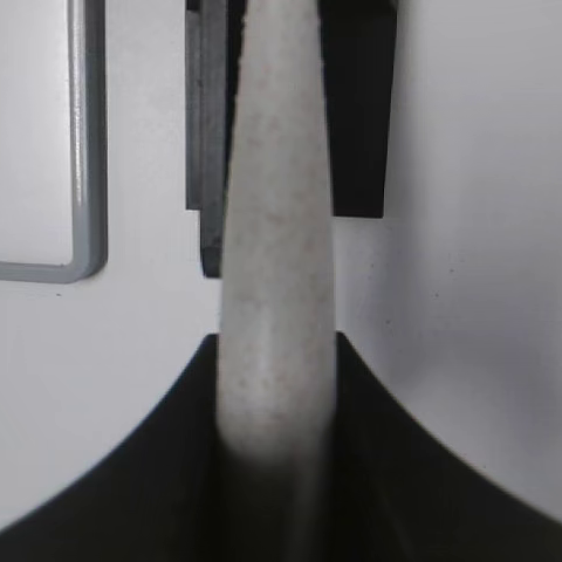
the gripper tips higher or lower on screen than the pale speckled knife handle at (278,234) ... lower
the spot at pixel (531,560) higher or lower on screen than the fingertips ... lower
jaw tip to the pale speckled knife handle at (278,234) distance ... 0.05m
